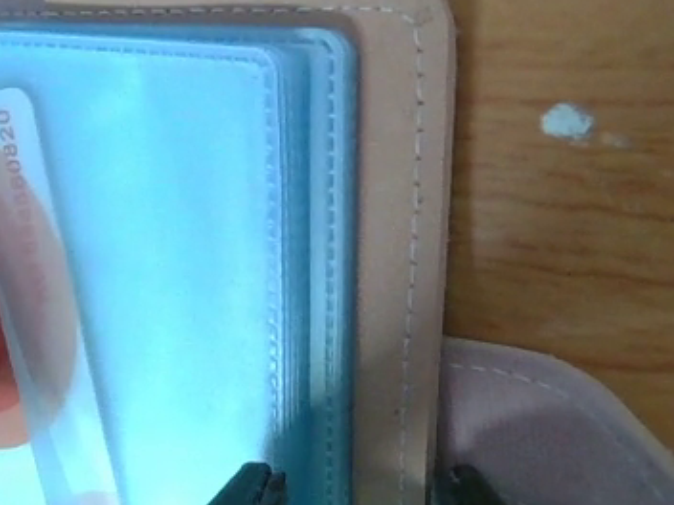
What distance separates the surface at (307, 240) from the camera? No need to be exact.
roughly 3 inches
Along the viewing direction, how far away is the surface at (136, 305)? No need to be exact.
roughly 4 inches
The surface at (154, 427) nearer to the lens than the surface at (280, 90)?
no
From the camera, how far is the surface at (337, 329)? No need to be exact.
roughly 4 inches
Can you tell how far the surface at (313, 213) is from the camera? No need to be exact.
roughly 3 inches
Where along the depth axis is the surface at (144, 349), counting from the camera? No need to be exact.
roughly 4 inches
